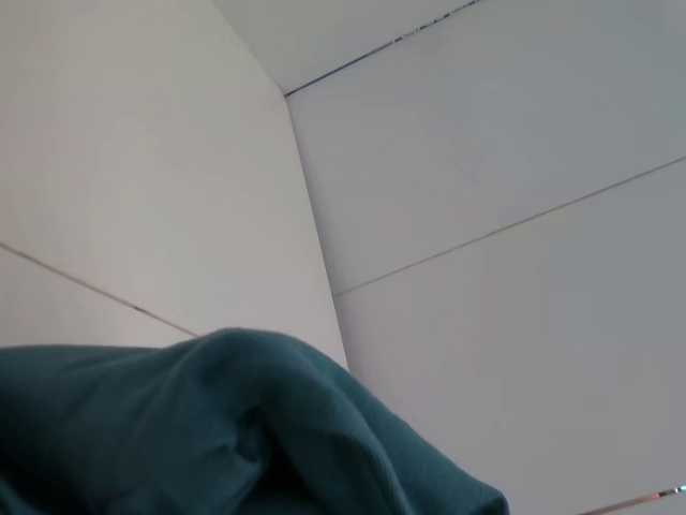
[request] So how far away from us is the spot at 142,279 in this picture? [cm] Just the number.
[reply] 52.3
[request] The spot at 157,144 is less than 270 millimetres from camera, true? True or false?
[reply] False.
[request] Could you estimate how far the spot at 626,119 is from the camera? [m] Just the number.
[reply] 0.895
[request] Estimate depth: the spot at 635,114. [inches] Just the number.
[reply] 35.1
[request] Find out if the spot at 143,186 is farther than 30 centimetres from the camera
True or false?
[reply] True.
